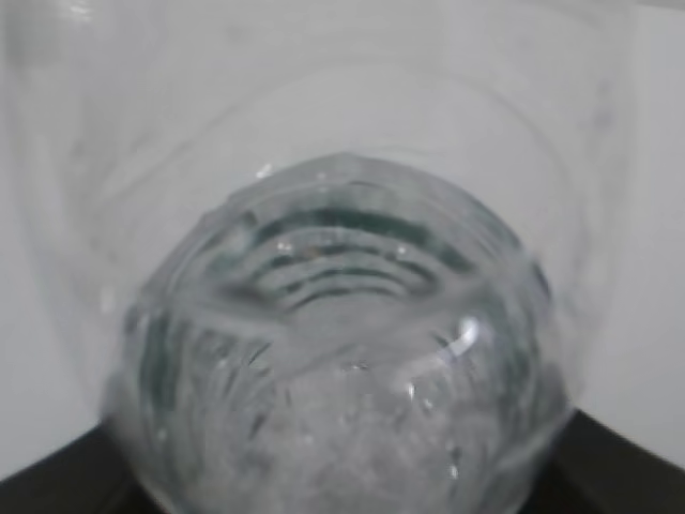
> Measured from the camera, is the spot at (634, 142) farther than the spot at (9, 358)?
yes
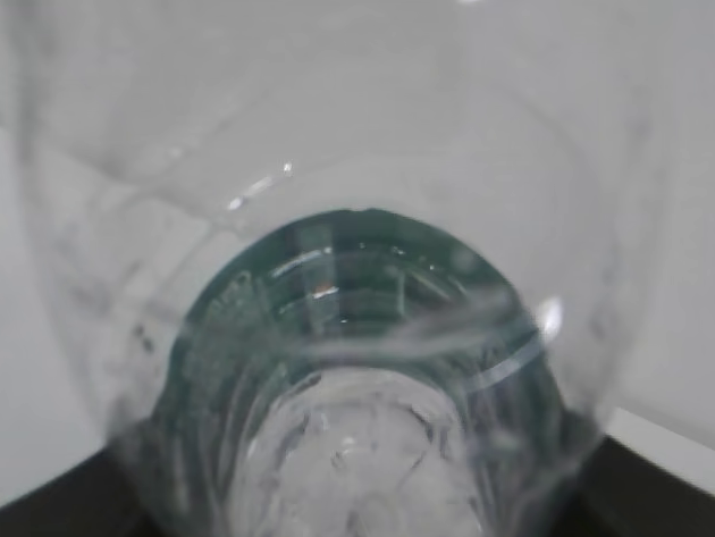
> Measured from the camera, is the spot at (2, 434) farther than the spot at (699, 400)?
no
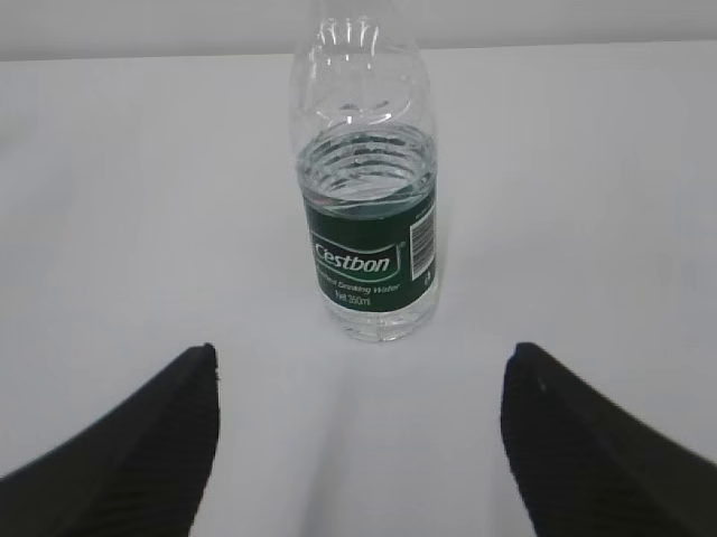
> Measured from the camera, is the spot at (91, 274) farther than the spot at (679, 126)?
no
